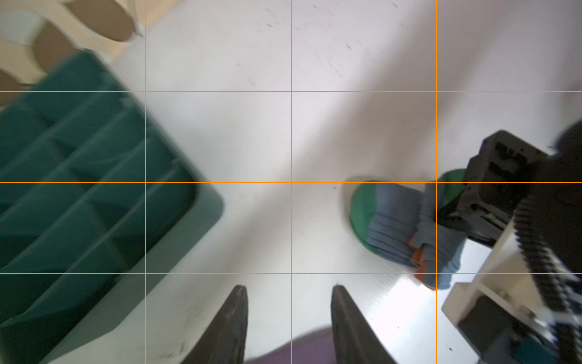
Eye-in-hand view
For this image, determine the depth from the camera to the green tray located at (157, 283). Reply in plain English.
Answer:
The green tray located at (157, 283) sits about 26.9 centimetres away.
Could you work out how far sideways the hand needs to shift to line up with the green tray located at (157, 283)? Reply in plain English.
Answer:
17.4 centimetres left.
